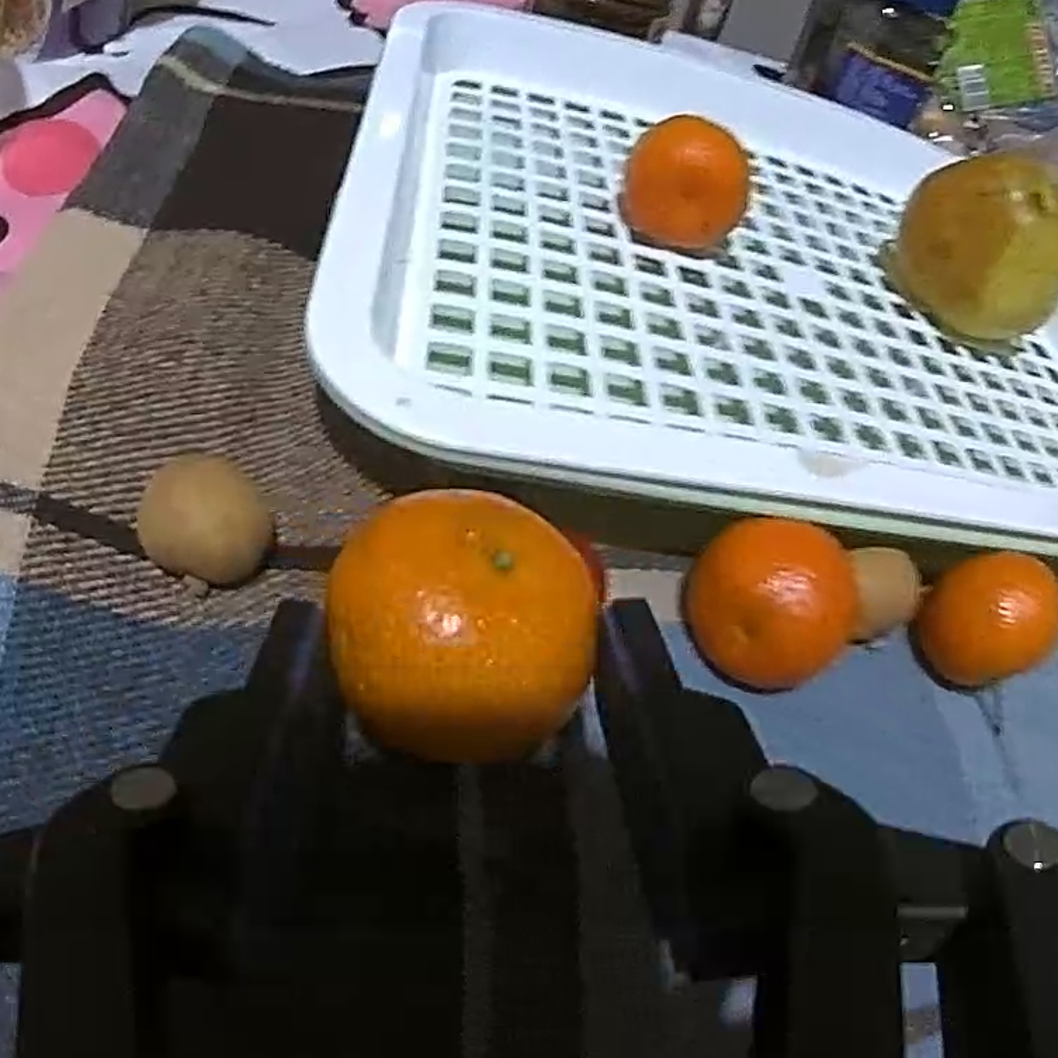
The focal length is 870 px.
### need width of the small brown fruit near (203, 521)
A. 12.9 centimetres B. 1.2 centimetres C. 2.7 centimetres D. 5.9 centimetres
C

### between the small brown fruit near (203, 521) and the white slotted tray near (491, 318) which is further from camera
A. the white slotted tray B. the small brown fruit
A

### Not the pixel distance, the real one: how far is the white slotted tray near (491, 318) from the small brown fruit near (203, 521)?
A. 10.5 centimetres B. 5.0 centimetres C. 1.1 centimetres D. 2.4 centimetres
A

